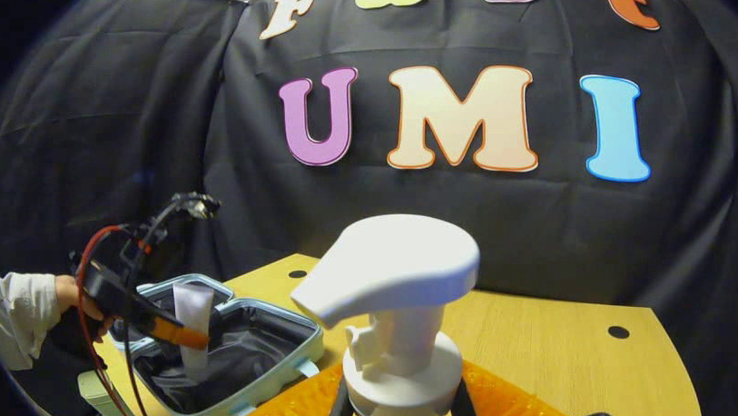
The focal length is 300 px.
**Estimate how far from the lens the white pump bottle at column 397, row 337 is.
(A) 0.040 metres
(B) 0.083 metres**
B

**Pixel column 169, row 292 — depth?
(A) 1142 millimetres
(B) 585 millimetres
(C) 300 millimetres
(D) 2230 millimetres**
B

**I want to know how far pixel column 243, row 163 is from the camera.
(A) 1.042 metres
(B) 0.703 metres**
A

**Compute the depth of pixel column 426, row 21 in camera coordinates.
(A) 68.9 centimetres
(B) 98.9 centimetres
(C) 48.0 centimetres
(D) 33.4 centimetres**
A

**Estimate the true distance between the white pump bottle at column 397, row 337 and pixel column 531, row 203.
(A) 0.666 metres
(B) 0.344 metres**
A

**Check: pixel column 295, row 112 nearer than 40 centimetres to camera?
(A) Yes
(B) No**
B

